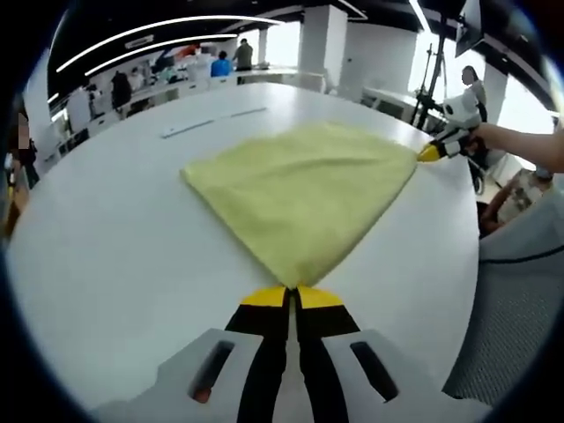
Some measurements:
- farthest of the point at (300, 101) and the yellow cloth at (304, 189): The point at (300, 101).
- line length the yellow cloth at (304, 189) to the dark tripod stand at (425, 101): 91 centimetres.
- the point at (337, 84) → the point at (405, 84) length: 168 centimetres.
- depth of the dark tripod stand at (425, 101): 62 centimetres.
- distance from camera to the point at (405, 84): 300 centimetres.
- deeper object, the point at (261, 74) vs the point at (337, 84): The point at (337, 84).
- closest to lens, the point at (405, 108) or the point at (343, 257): The point at (343, 257).
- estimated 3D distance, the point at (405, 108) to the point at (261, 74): 206 centimetres.
